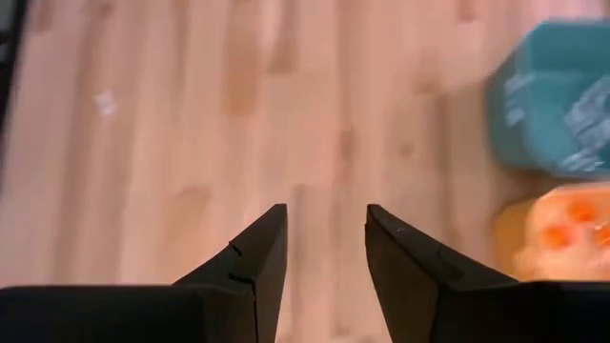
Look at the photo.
Question: How much further along its pointing direction must the tool tip go to reach the level of the teal bin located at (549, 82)?
Answer: 0.278 metres.

Question: The teal bin is on the left or the right of the end effector?
Answer: Right.

Question: How big a vertical shift, in the end effector's frame, aims the gripper at the teal bin?
Answer: 0.027 metres up.

